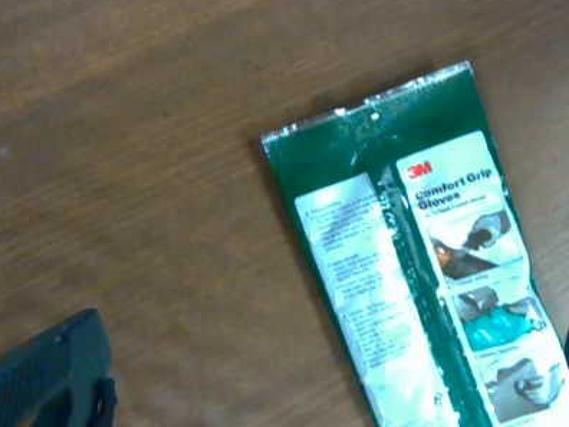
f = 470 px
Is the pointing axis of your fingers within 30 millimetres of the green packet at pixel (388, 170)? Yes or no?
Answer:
no
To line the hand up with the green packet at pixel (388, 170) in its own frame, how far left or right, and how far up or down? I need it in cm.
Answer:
right: 3.1 centimetres / down: 6.3 centimetres
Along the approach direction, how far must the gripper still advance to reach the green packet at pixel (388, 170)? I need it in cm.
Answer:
about 20.2 centimetres
